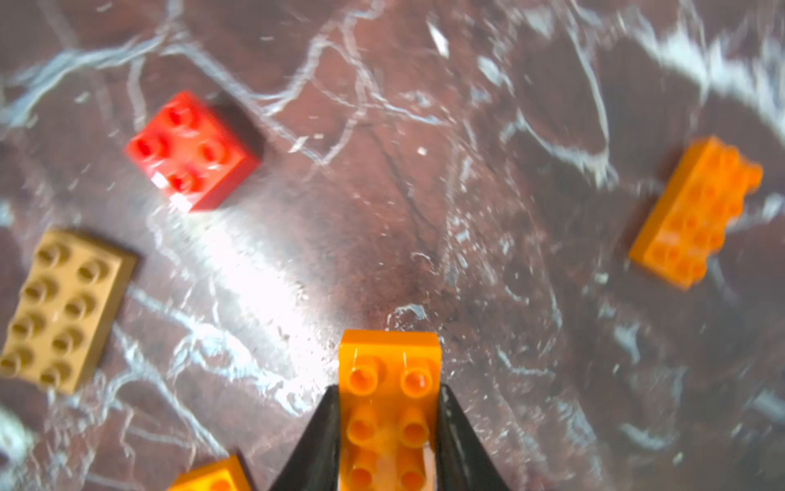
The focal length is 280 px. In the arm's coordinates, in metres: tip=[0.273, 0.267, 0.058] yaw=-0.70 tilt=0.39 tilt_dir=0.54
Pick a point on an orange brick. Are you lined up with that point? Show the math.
Orange brick: at (390, 356)
Where the gripper would land: (387, 398)
Offset right in the image ≈ 0.000 m
Offset up in the image ≈ 0.018 m
Image right, in the arm's axes = (cos(yaw), sin(yaw)) = (cos(-0.70), sin(-0.70)) = (0.765, -0.644)
Image up, in the arm's axes = (-sin(yaw), cos(yaw)) = (0.644, 0.765)
Move = offset right × image right + offset up × image up = 0.000 × (0.765, -0.644) + 0.018 × (0.644, 0.765) = (0.012, 0.014) m
Goal = tip + move = (0.273, 0.267) + (0.012, 0.014) = (0.285, 0.281) m
Length of the move = √(0.012² + 0.014²) = 0.018 m
Lined up (within 0.02 m)? 0.018 < 0.02, so yes
